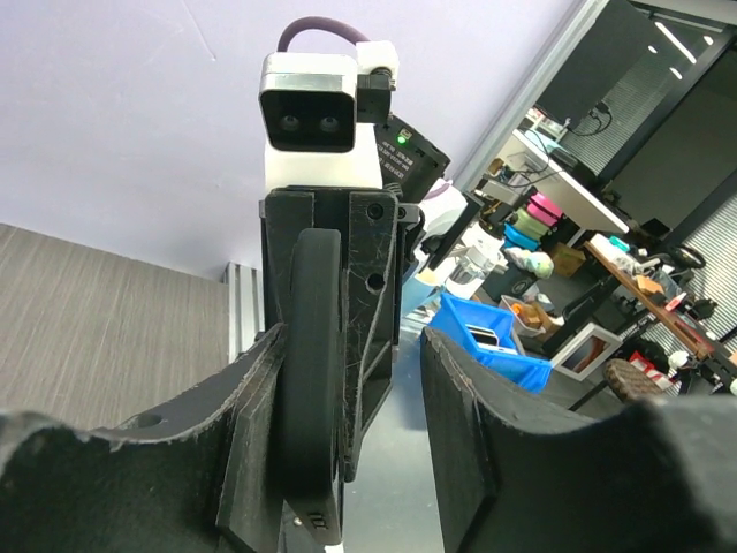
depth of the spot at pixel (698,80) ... 387.0 centimeters
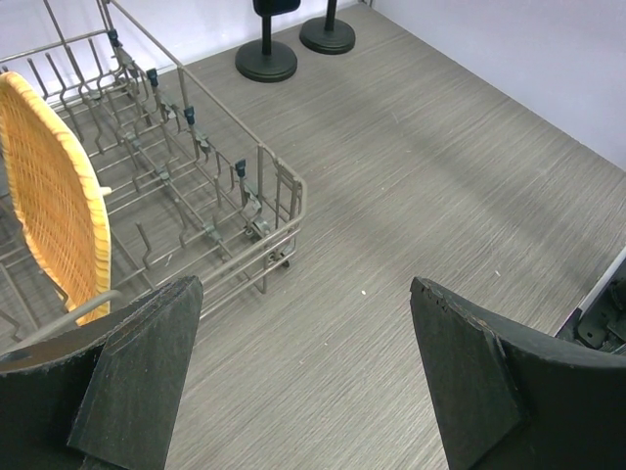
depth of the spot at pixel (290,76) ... 68.5 centimeters
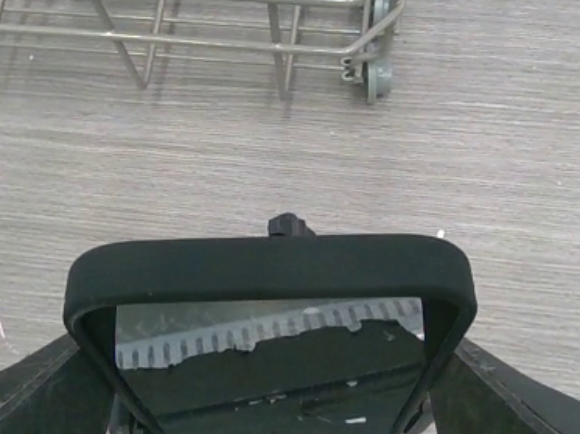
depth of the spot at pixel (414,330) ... 11.8 centimeters
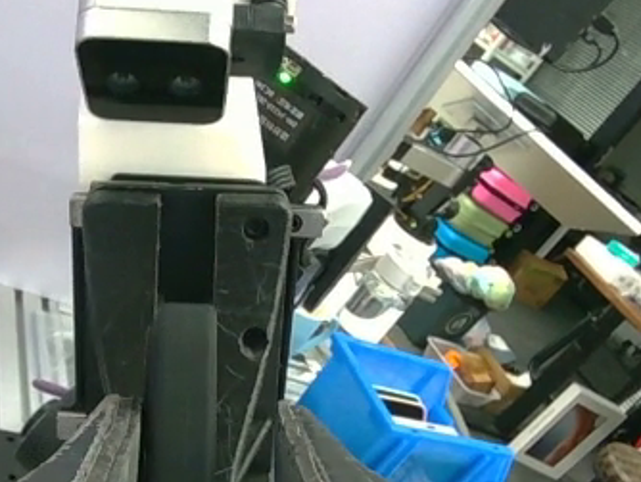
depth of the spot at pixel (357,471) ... 10.0 centimeters
